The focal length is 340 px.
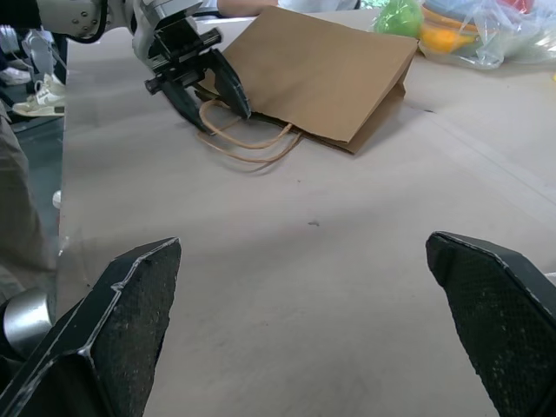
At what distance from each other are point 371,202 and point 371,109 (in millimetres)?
103

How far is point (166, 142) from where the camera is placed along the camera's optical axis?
32.2 centimetres

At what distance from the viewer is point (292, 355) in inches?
6.94

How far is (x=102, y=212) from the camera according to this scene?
0.837 ft

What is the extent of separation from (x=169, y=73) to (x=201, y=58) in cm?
3.4

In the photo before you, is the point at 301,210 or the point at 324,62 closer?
the point at 301,210

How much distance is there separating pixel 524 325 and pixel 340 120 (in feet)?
0.905

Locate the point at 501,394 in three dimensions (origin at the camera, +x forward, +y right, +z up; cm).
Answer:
(7.1, 4.8, -3.9)

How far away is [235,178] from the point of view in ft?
0.929

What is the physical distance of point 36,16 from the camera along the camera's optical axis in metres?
0.305

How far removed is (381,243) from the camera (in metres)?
0.233

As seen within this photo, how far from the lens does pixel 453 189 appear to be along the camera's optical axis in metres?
0.279

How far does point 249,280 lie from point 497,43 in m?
0.474

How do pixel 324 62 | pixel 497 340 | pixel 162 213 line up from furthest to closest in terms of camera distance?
pixel 324 62
pixel 162 213
pixel 497 340

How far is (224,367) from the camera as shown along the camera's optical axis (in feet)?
0.567

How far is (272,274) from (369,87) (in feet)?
0.715

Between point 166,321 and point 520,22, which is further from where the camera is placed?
point 520,22

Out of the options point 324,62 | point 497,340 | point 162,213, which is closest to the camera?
point 497,340

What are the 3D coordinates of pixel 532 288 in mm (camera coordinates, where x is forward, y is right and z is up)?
(65, 50, -15)

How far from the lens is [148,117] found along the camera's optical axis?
0.356 meters

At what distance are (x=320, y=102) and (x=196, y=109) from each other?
0.120 meters

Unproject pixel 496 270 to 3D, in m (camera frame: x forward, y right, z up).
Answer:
(0.073, 0.048, -0.013)

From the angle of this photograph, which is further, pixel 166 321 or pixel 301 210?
pixel 301 210
